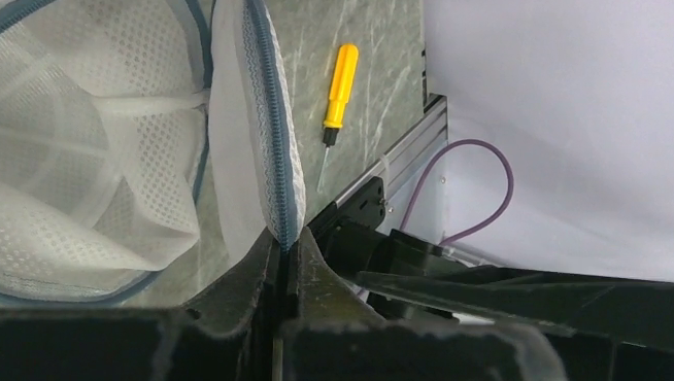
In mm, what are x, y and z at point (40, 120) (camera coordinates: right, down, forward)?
(-159, -37, 226)

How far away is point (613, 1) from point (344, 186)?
0.34 meters

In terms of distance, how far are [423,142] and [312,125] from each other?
255mm

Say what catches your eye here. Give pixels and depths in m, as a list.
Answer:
- grey-blue zipper (273, 105): 0.126 m

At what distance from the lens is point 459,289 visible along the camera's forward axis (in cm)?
15.5

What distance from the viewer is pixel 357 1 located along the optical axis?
435 millimetres

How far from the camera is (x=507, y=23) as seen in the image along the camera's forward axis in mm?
543

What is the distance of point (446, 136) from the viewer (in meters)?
0.70

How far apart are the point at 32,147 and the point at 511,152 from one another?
58.4 cm

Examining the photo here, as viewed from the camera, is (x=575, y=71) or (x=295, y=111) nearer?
(x=295, y=111)

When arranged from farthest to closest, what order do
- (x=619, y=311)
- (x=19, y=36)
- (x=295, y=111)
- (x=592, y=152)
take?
(x=592, y=152) > (x=295, y=111) > (x=19, y=36) > (x=619, y=311)

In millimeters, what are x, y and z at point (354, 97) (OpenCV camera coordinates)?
(17, -100, 476)

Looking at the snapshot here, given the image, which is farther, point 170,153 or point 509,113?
point 509,113

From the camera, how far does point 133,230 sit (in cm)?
26.0

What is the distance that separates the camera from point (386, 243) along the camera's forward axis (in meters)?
0.46

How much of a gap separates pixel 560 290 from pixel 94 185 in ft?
0.78

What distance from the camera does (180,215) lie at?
0.881ft

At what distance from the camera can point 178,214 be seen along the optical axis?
0.878 feet
